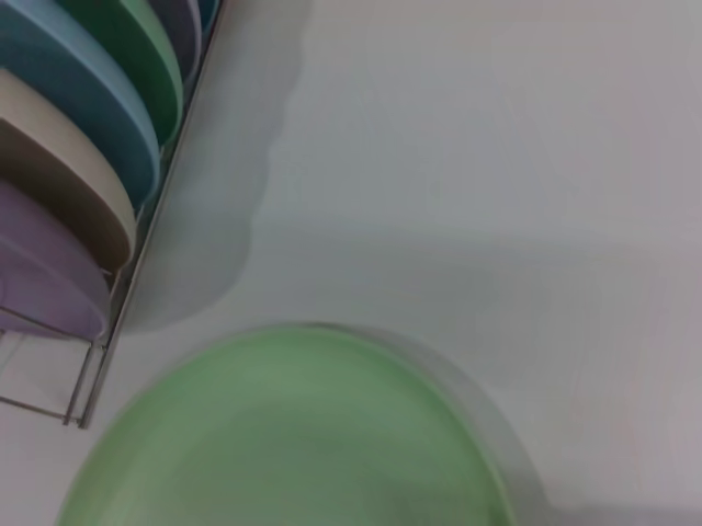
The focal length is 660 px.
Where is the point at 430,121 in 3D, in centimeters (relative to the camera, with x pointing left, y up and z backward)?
(-3.5, 6.9, -32.1)

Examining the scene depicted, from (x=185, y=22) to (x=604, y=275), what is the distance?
22.9 cm

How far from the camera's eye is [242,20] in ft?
1.30

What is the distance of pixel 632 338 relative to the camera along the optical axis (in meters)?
0.25

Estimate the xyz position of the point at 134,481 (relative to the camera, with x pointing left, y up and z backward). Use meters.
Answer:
(0.098, -0.095, -0.294)

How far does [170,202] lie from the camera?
0.36 m

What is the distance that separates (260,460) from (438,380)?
82 millimetres

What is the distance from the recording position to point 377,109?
335mm

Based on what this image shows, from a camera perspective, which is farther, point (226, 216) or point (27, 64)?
point (226, 216)

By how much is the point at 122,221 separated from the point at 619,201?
0.21 metres

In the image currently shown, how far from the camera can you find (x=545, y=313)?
0.862 feet

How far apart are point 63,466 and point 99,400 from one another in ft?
0.11

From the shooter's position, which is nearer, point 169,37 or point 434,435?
point 434,435

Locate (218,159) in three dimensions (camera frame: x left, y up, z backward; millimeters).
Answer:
(76, 57, -361)

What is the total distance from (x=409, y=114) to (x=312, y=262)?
8.8 centimetres

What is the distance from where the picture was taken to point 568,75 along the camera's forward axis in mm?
303

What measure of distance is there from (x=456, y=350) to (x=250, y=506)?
0.11 m

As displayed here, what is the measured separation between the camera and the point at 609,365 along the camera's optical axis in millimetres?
247

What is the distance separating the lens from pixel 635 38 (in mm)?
298

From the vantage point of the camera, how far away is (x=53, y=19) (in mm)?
252
